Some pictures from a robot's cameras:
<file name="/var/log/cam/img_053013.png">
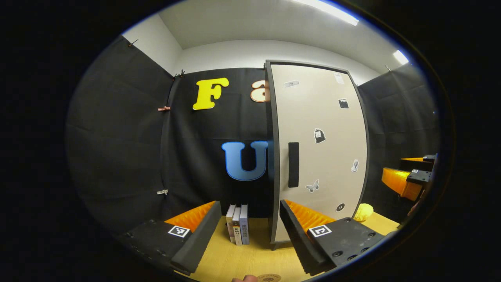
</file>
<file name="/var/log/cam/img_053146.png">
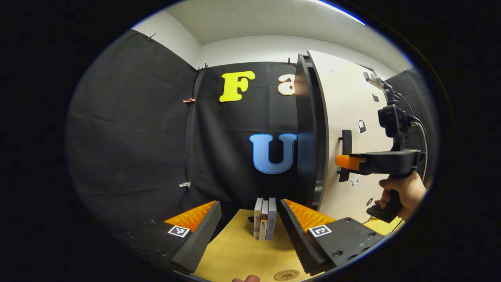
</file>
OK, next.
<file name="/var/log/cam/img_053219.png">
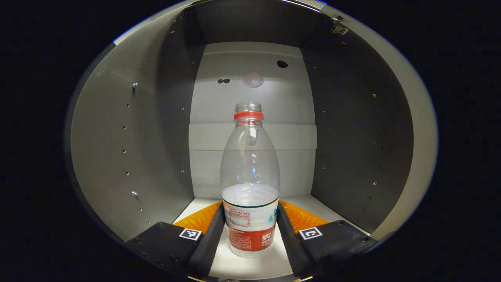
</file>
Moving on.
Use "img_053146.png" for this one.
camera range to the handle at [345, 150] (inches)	7.3
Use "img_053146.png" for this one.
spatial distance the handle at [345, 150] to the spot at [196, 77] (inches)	47.0
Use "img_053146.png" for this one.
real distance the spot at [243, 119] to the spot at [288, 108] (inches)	13.0
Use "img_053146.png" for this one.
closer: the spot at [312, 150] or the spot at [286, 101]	spot at [312, 150]
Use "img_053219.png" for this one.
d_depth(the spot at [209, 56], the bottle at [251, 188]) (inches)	7.6
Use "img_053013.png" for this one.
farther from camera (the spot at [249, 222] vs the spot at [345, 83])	spot at [249, 222]
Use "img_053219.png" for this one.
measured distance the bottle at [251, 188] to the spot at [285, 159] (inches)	8.5
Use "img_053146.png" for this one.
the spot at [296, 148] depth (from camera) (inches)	31.4
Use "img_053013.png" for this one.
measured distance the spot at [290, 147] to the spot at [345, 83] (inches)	16.6
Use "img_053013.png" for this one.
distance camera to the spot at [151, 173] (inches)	25.6
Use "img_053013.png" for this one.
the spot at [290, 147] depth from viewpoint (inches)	13.9
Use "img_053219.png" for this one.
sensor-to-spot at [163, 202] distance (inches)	6.5
